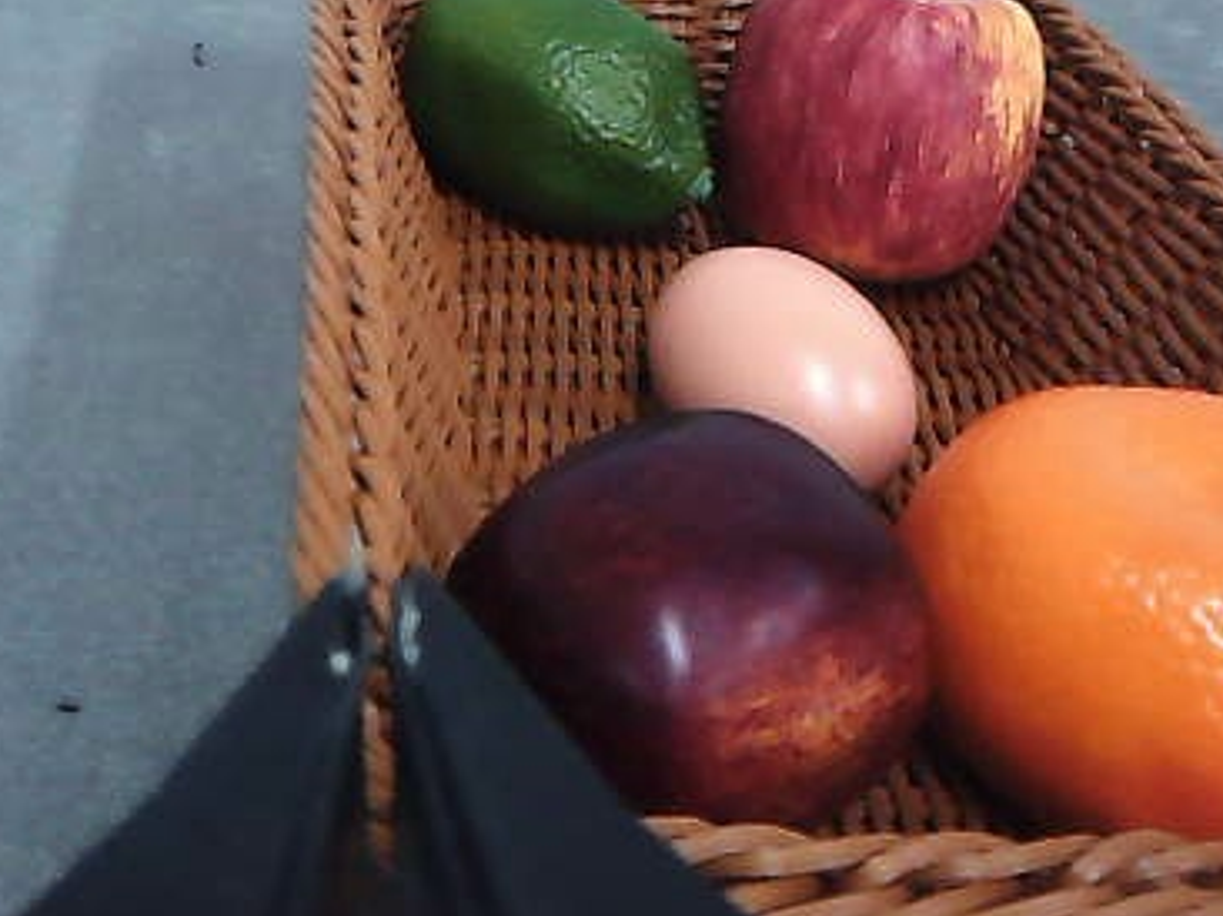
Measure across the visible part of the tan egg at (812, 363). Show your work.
Actual size ≈ 5.3 cm
Endpoints: (656, 301), (917, 406)
Apparent size = √((917 − 656)² + (406 − 301)²) = 281 px
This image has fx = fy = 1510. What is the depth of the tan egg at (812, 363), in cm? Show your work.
Distance from the camera = focal length × actual size ÷ apparent size = 1510 × 5.3 ÷ 281 = 28.5 cm
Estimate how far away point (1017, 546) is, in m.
0.221
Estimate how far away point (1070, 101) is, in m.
0.373
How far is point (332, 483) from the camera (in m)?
0.215
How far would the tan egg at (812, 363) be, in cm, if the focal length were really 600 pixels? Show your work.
Distance from the camera = focal length × actual size ÷ apparent size = 600 × 5.3 ÷ 281 = 11.3 cm
